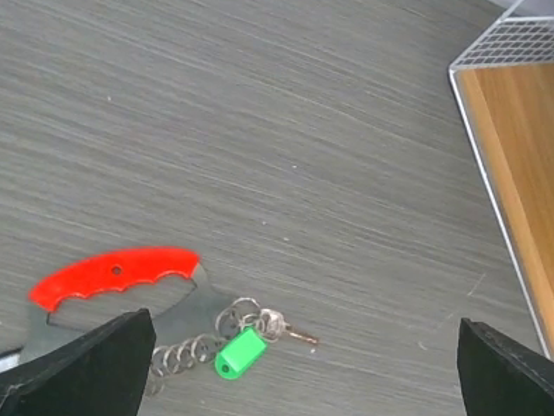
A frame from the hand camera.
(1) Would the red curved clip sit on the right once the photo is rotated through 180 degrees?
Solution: yes
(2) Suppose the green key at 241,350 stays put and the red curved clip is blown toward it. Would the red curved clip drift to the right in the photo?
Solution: yes
